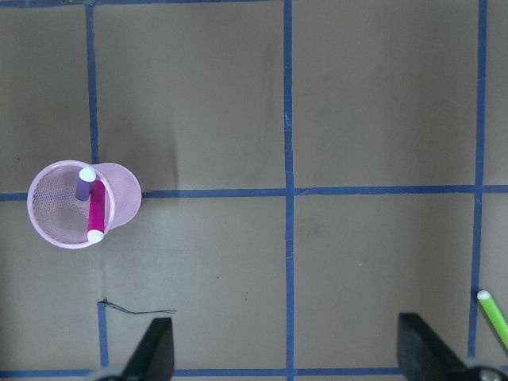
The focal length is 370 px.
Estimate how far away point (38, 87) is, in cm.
46.0
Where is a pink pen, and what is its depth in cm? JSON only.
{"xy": [96, 216], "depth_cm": 37.5}
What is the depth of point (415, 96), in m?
0.454
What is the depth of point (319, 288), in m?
0.477
